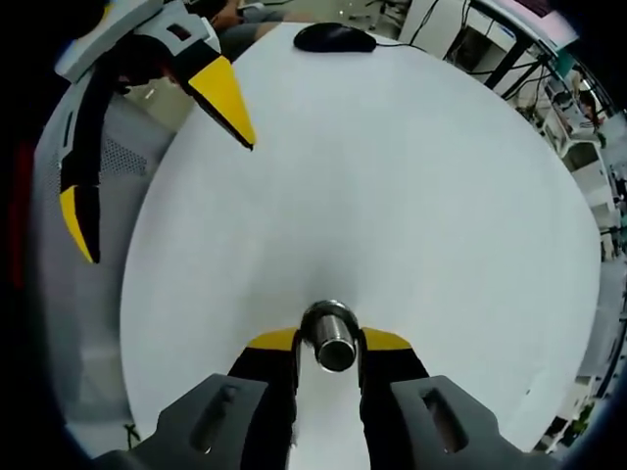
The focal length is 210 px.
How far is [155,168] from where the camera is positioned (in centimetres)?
16.1

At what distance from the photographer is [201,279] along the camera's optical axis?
14.7 centimetres

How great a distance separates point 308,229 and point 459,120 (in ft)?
0.724

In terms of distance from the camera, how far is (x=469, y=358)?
139 mm

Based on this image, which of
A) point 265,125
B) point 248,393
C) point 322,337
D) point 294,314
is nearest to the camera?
point 248,393

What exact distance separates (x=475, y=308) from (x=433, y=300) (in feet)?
0.179

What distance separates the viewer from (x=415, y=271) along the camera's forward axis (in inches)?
5.93

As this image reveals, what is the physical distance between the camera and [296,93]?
17.3 centimetres

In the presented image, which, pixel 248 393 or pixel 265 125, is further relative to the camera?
pixel 265 125

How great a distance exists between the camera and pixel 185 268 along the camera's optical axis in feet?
0.483

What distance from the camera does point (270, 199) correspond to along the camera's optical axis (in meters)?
0.156

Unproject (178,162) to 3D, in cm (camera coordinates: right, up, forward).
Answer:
(-14.1, 7.7, 16.1)

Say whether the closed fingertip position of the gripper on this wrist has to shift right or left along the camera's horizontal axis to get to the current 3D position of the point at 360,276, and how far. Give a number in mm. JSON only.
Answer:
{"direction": "right", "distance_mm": 25}

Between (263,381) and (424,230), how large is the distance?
15.4cm

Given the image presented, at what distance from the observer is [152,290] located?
5.65 inches

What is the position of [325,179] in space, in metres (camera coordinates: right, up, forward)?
(0.004, 0.047, 0.159)

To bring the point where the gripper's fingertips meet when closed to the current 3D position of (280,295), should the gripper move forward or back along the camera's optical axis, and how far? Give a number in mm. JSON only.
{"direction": "forward", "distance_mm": 21}

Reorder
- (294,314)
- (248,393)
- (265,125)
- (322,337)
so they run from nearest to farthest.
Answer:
(248,393)
(322,337)
(294,314)
(265,125)

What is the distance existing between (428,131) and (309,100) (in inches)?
4.89

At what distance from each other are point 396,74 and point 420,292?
247mm

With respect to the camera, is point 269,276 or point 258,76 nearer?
point 269,276

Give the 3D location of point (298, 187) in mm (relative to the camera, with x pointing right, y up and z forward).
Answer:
(-17, 40, 158)

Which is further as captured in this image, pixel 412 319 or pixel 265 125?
pixel 265 125

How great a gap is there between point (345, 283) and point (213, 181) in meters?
0.139

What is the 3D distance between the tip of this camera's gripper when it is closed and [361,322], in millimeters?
32

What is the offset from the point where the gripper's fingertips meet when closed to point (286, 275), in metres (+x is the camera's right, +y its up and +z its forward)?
(-0.029, 0.035, 0.023)

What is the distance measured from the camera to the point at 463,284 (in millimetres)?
150
